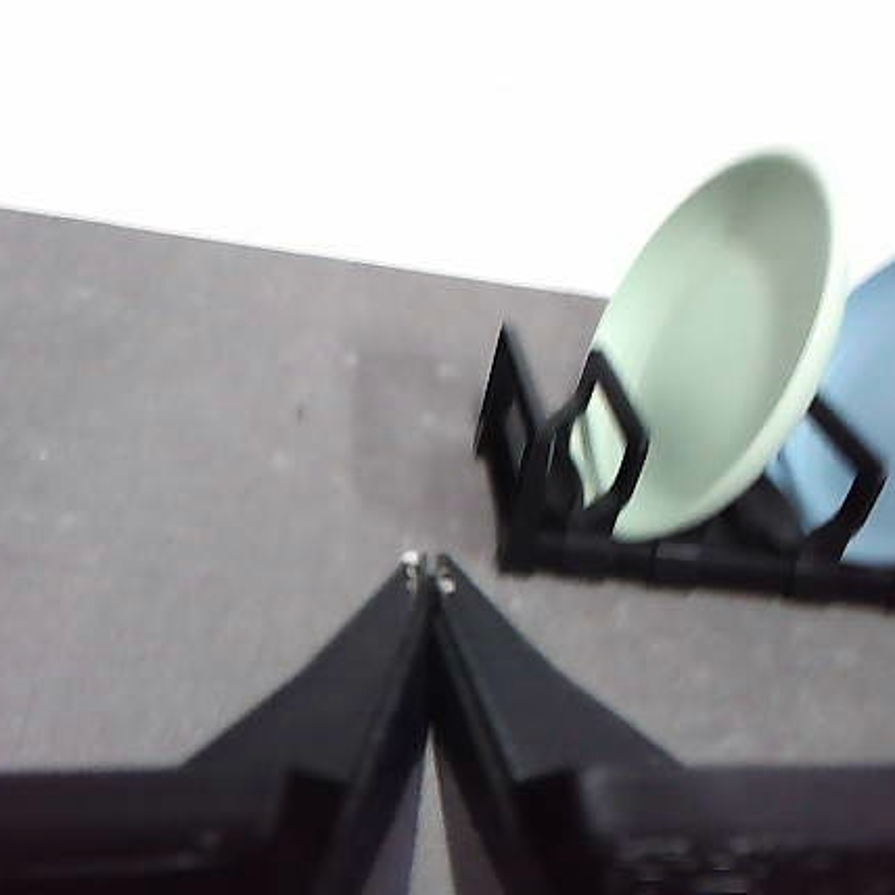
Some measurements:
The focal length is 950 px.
Input: For the rack at (753, 548) to reach the green plate at (720, 320), which vertical direction in the image does it need to move? Return JSON.
Output: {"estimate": "up"}
Input: Is the hand placed to the right of the rack at (753, 548)? Return JSON.
Output: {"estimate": false}
Input: Which way, right or left, should the green plate at (720, 320) be shifted to be centred horizontally in the image? Return JSON.
Output: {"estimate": "left"}
